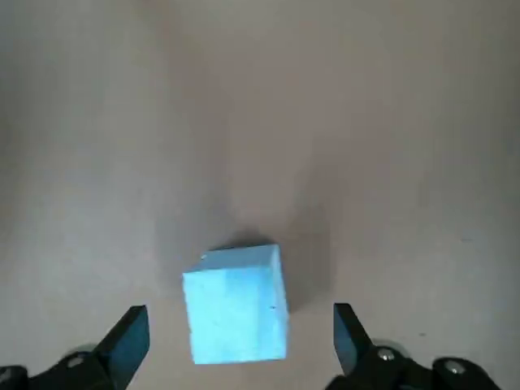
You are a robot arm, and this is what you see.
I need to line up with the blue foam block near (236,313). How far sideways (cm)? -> left 0.7 cm
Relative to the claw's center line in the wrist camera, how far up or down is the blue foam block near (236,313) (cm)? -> down 2.2 cm
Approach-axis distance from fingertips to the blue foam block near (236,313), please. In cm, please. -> 3.6 cm
